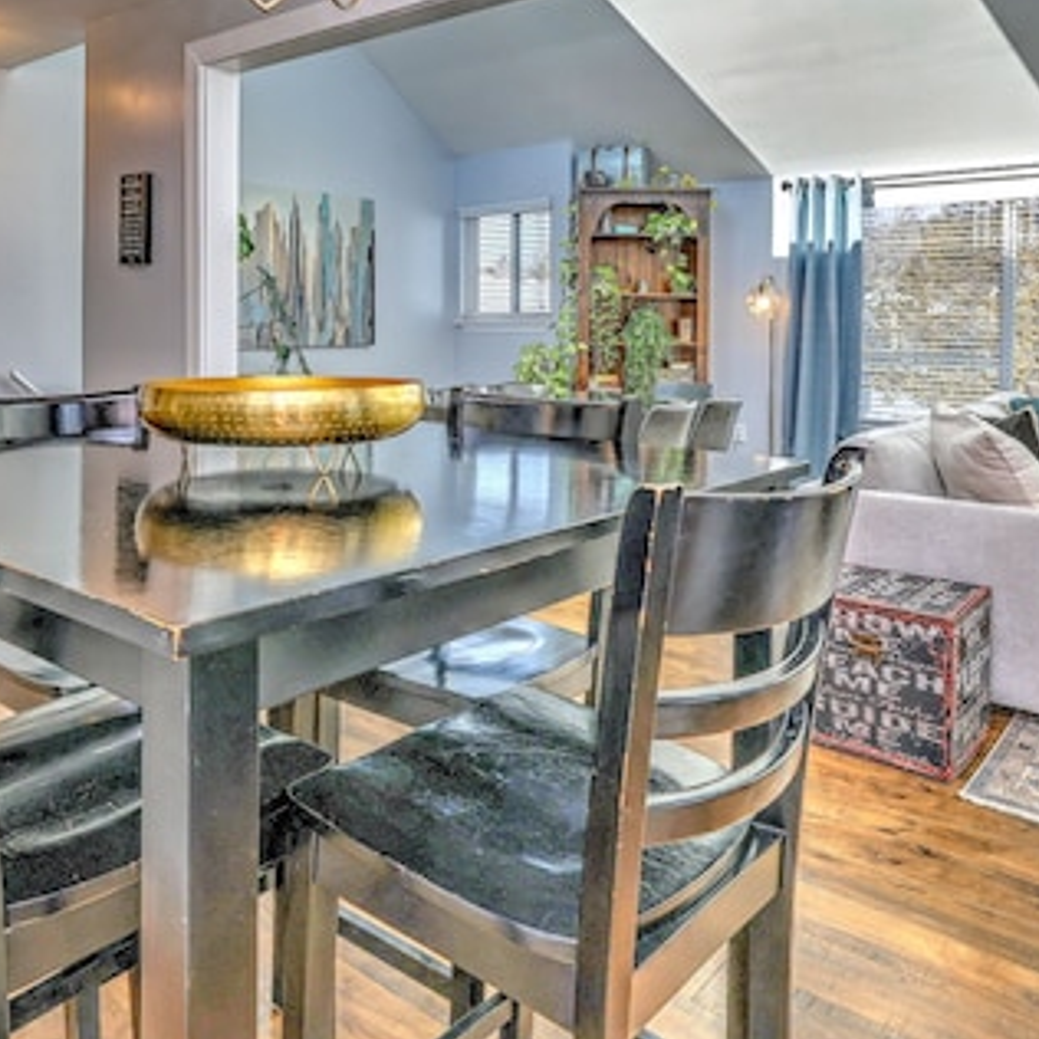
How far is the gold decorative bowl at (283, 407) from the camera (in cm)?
120.3
